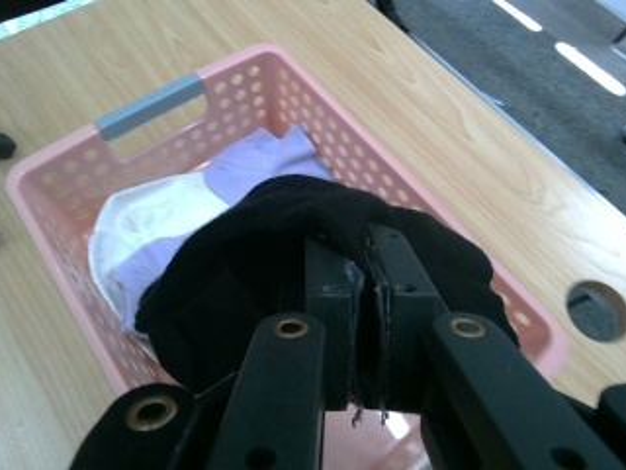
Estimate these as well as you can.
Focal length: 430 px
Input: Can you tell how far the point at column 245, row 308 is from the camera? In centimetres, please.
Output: 14.1 centimetres
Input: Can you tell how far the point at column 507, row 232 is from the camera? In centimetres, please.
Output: 35.2 centimetres
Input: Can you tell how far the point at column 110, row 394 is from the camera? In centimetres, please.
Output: 29.1 centimetres
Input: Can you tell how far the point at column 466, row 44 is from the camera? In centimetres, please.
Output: 129.0 centimetres
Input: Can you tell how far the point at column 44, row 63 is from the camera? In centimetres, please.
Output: 41.2 centimetres
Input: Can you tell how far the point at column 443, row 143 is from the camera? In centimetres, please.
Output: 38.7 centimetres
